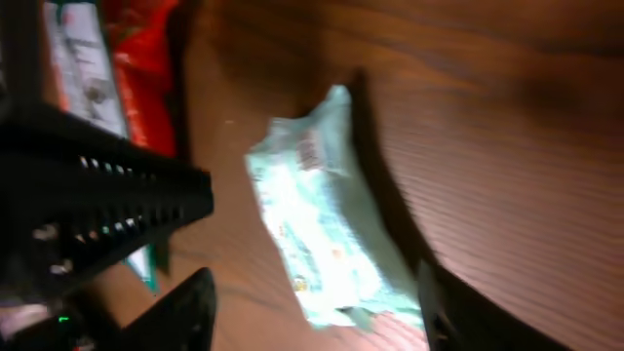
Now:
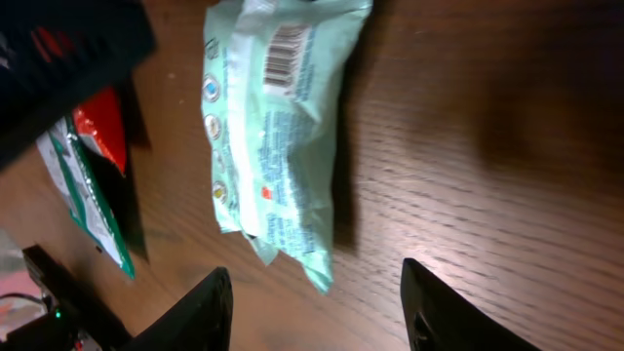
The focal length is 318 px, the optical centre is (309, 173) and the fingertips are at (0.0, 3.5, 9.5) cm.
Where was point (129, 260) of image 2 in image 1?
[153, 277]
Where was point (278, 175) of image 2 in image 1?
[341, 232]
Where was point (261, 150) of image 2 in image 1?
[321, 220]
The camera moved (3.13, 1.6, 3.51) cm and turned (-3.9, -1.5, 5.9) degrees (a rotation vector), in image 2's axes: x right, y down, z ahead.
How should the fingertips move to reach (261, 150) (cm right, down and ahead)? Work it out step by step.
Match in image 1: (321, 220)
Lens distortion: small
With the camera's turn undone = (321, 220) rotated by (3.9, 1.5, -5.9) degrees = (333, 196)
Disparity in x = 333 − 261 = 72 px
Pixels from centre = 333 − 309 = 24 px
Depth = (focal length × move right − pixels from centre × move ahead) ÷ disparity = (318 × 3.13 − 24 × 3.51) ÷ 72 = (995.34 − 84.24) ÷ 72 = 911.1 ÷ 72 = 12.7 cm
Right of the camera = (x − centre x) × depth ÷ focal length = (261 − 309) × 12.7 ÷ 318 = -1.9 cm
Down from the camera = (y − centre y) × depth ÷ focal length = (150 − 173) × 12.7 ÷ 318 = -0.9 cm
From the fingertips = (right, down, depth) − fingertips = (-1.9, -0.9, 12.7) − (0.0, 3.5, 9.5) = (-1.9, -4.4, 3.2) cm
Between the fingers? no
